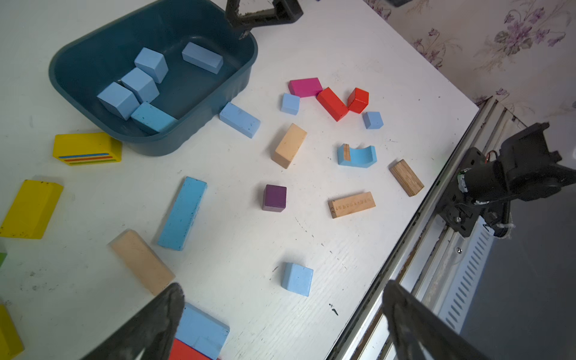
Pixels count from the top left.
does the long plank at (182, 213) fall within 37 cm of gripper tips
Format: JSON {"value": true}
